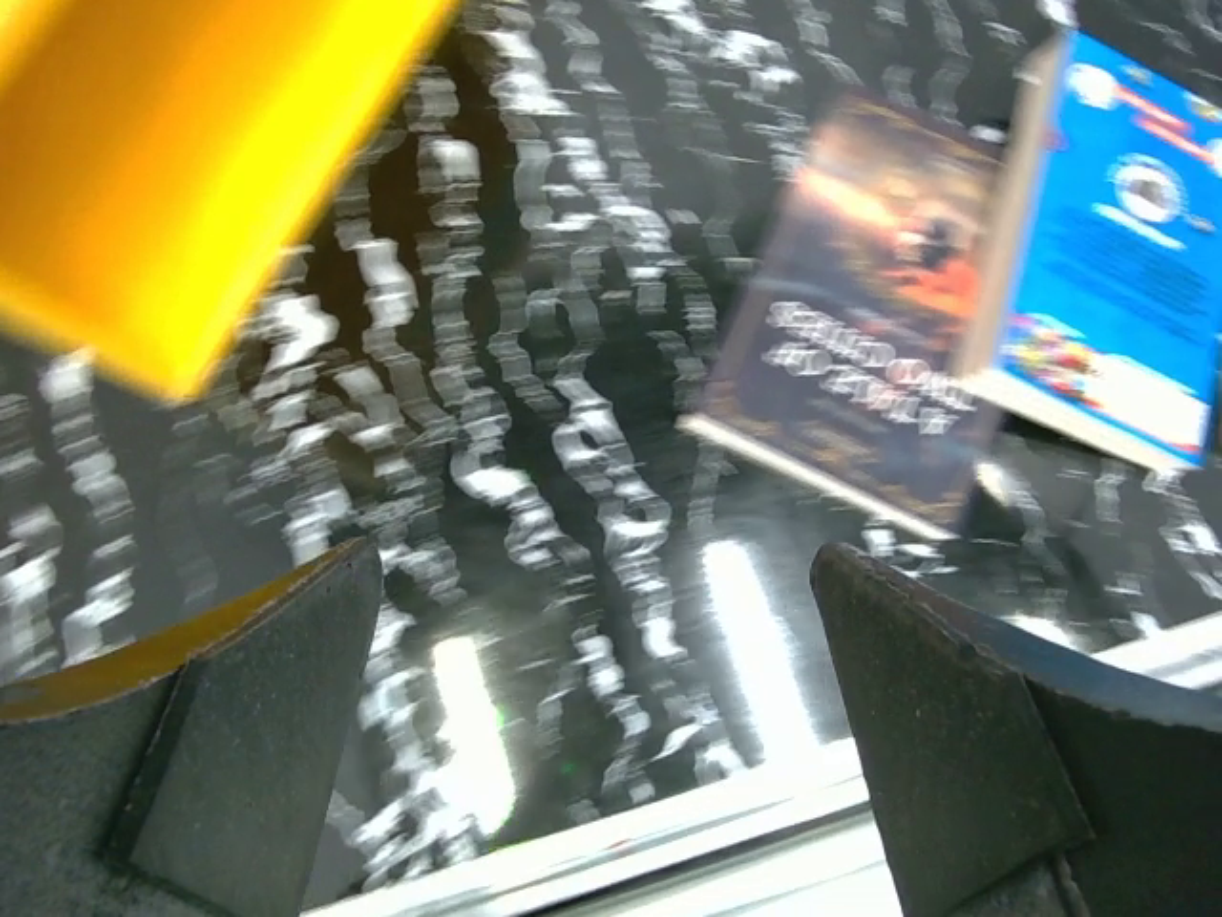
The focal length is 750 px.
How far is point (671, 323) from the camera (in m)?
0.402
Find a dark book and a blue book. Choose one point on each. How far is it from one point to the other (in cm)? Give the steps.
Dark book: at (833, 392), depth ≈ 37.1 cm
Blue book: at (1093, 335), depth ≈ 36.0 cm
Offset in the image plane ≈ 12.8 cm
Depth offset = 37.1 - 36.0 = 1.1 cm
Straight-line distance = √(offset in the image plane² + depth offset²) = √(12.8² + 1.1²) = 12.8 cm
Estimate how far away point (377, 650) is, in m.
0.372
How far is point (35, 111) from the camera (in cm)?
40.5
